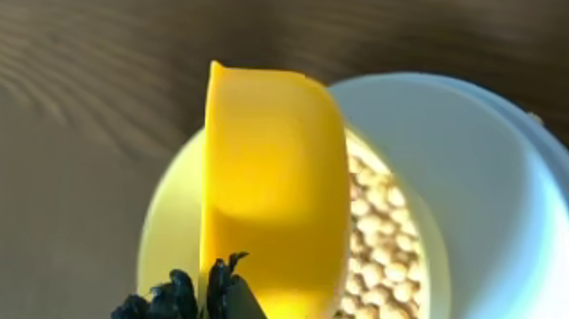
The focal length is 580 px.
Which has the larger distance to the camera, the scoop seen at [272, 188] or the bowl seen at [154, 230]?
The bowl is the farther one.
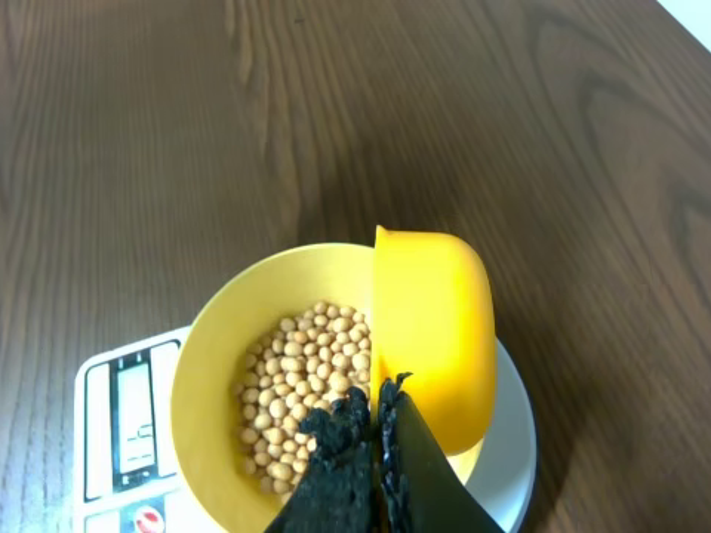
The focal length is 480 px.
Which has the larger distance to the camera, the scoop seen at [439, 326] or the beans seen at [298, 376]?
The beans is the farther one.
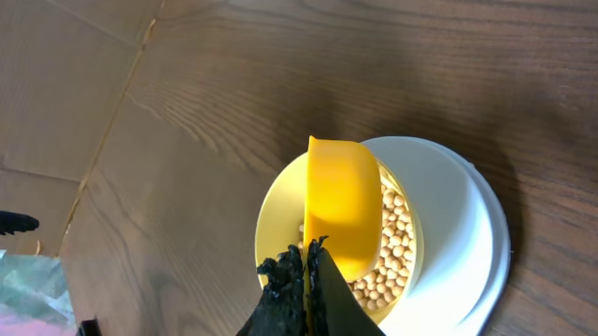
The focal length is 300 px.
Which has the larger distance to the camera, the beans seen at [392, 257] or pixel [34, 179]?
Pixel [34, 179] is the farther one.
